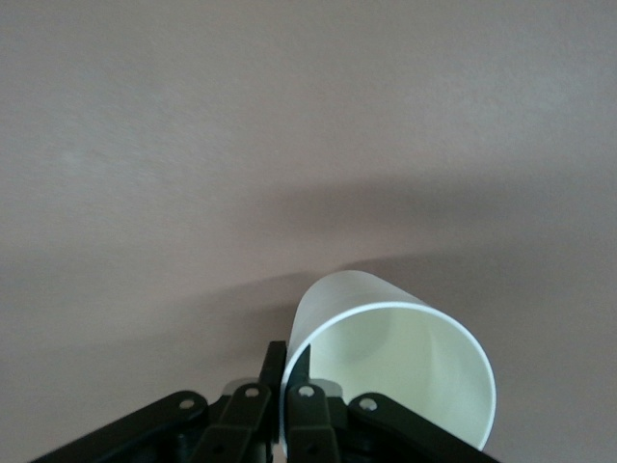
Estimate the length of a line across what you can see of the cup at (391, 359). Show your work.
Actual size ≈ 7.3 cm
Endpoints: (287, 359), (488, 360)
Size in the image = √((488 - 287)² + (360 - 359)²) = 201 px
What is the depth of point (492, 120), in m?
0.23
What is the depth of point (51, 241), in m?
0.22
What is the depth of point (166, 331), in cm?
23.2
